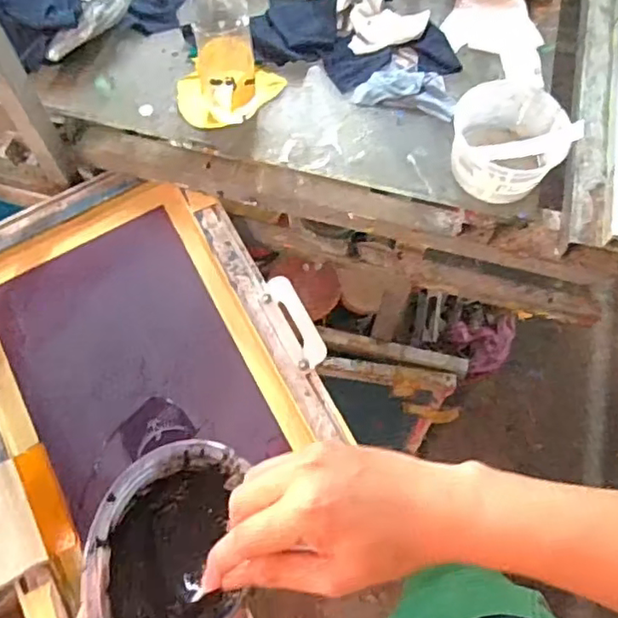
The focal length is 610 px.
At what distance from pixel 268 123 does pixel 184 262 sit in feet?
0.705

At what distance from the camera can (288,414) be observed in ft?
2.433

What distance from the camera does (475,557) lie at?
1.127 feet

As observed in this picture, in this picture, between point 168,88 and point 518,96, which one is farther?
point 168,88

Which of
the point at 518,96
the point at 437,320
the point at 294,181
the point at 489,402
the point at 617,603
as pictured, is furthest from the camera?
the point at 489,402

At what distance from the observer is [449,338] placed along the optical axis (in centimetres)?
118.7

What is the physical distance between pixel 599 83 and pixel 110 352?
72.0 cm

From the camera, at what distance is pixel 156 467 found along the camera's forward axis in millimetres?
453

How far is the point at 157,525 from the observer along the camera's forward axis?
1.560ft

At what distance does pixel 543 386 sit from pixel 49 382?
1.071 meters

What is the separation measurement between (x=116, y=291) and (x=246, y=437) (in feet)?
0.846

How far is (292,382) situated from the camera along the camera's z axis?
0.739m

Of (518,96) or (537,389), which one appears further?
(537,389)

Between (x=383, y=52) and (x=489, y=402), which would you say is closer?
(x=383, y=52)

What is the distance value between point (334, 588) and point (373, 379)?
75.3cm

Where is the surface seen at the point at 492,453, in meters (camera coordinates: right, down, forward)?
(0.405, 0.317, 1.355)

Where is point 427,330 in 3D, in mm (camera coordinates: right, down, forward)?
(236, 42, 1209)

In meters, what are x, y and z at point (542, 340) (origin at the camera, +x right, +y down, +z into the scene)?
(0.550, 0.074, 1.425)

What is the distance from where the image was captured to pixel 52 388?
0.776 meters

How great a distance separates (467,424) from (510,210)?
77.8 centimetres

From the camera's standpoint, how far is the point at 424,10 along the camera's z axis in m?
0.823

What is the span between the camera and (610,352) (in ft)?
4.750

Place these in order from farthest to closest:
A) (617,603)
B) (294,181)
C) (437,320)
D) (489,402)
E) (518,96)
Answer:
(489,402) → (437,320) → (294,181) → (518,96) → (617,603)
